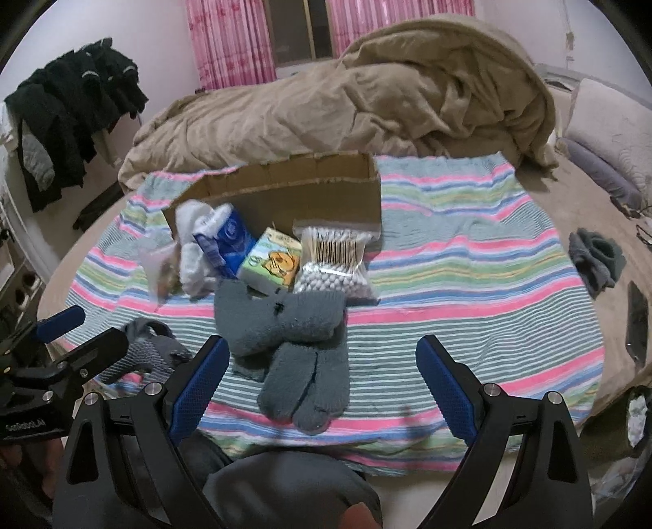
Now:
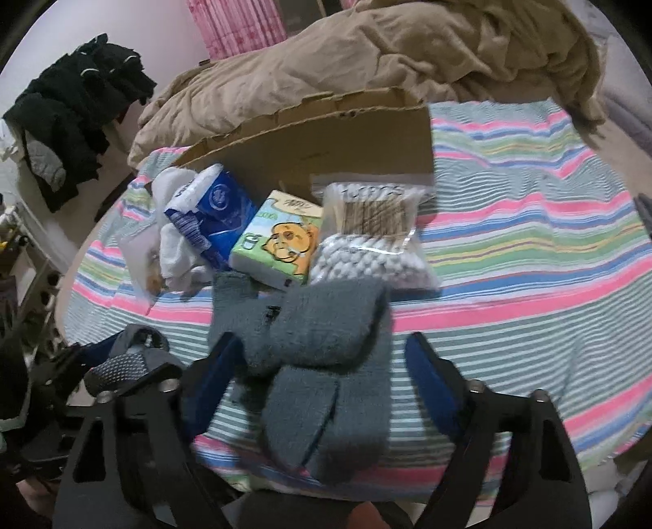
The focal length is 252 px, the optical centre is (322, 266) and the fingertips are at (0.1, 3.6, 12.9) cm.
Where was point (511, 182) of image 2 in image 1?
[443, 228]
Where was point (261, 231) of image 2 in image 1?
[261, 255]
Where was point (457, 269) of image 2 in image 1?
[391, 288]
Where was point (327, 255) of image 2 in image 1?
[306, 275]
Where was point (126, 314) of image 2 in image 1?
[133, 311]
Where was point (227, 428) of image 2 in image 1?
[229, 393]
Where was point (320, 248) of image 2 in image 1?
[301, 270]
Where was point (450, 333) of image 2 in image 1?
[385, 326]
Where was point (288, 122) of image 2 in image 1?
[282, 180]
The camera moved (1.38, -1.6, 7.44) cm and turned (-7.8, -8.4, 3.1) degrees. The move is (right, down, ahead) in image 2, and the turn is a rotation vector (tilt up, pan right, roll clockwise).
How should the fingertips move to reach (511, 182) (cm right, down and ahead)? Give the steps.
In image 1: (443, 228)
Lens distortion: too large to triangulate
Estimated depth: about 16.3 cm
Right of the camera: about 16.3 cm
Down from the camera: about -7.2 cm
Offset = (right, down, depth) - fingertips = (16.3, -7.2, 16.3) - (0.1, 3.6, 12.9) = (16.2, -10.8, 3.4) cm
If I closed now, would that point be between the fingertips? no
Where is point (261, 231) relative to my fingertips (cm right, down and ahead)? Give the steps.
In image 1: (261, 255)
Lens distortion: small
Corrected for the turn = (261, 255) rotated by (7.8, 8.4, -3.1) degrees = (297, 223)
Shift in x = 297 - 261 = 36 px
Pixels from centre = 297 - 322 = -25 px
Depth = (focal length * move right - pixels from centre * move ahead) / shift = (252 * 1.38 - (-25) * 7.44) / 36 = (347.76 - (-186)) / 36 = 533.76 / 36 = 14.8 cm
Right of the camera = (x - centre x) * depth / focal length = (261 - 322) * 14.8 / 252 = -3.6 cm
Down from the camera = (y - centre y) * depth / focal length = (231 - 266) * 14.8 / 252 = -2.1 cm
Offset = (right, down, depth) - fingertips = (-3.6, -2.1, 14.8) - (0.1, 3.6, 12.9) = (-3.7, -5.7, 1.9) cm
If I closed now, would that point be between the fingertips? no
